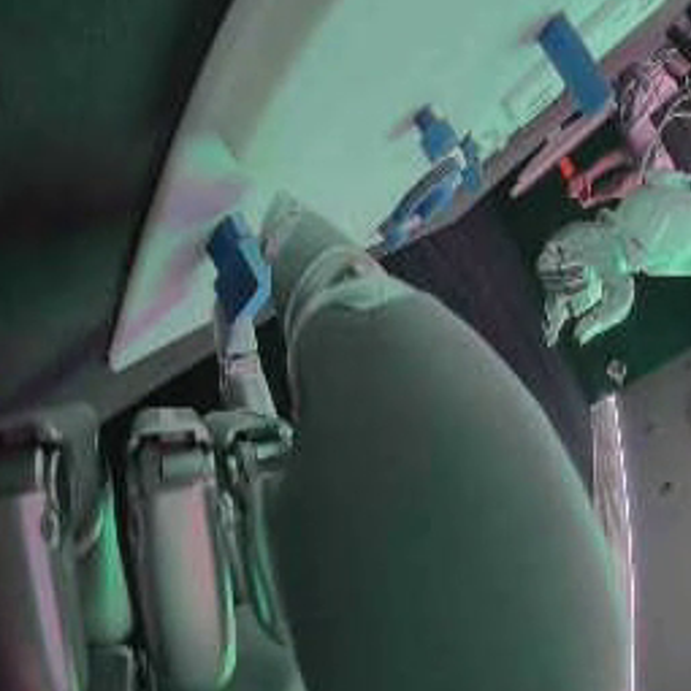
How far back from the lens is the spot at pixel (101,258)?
Around 9.6cm.
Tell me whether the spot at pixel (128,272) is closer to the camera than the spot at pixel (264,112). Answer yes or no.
No.
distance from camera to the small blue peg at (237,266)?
Around 12.1cm.
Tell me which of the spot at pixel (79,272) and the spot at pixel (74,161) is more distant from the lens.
The spot at pixel (79,272).
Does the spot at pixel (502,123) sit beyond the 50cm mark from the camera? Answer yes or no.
No.
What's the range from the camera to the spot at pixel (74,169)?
Around 6.5cm.
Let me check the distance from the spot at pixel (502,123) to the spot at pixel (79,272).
Around 30.9cm.
